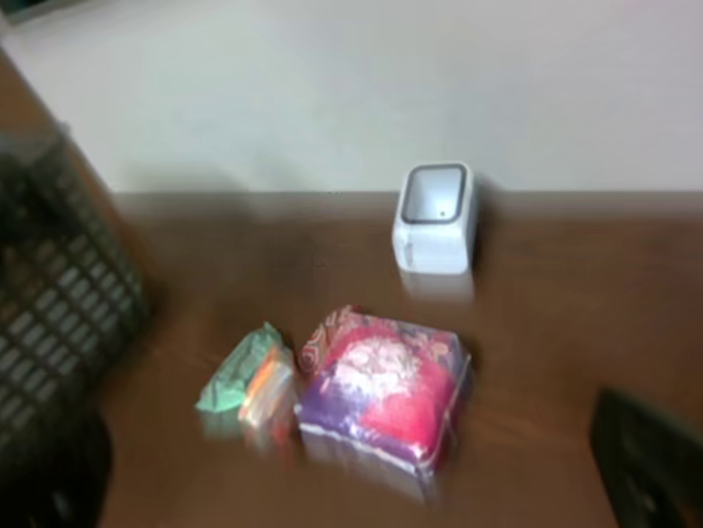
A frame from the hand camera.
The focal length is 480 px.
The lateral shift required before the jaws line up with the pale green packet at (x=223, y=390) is 12.5 cm to the left.
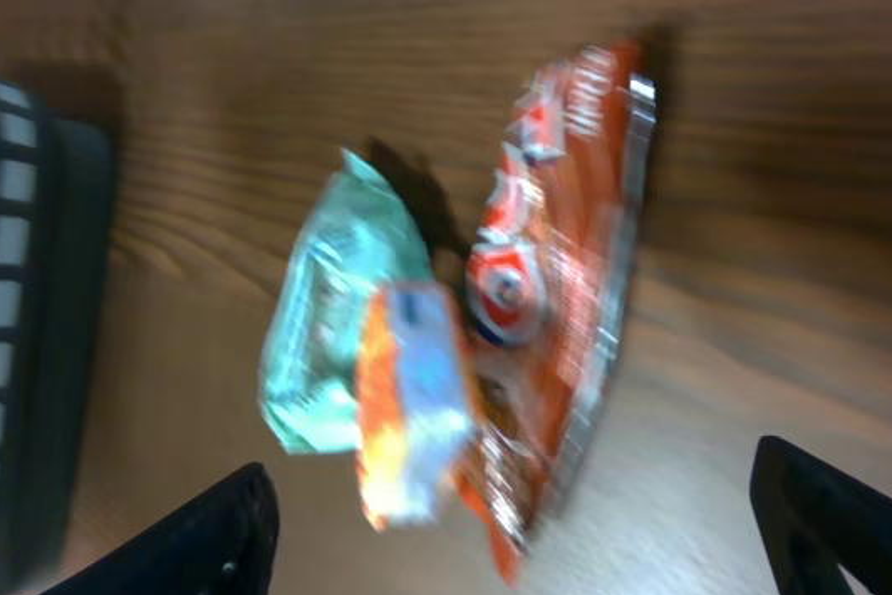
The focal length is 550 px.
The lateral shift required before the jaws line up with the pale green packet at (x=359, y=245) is 4.8 cm to the left.
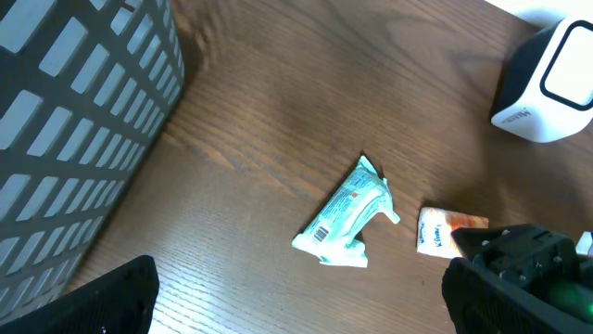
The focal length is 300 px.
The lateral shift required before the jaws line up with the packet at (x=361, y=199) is 6.7 cm to the right.
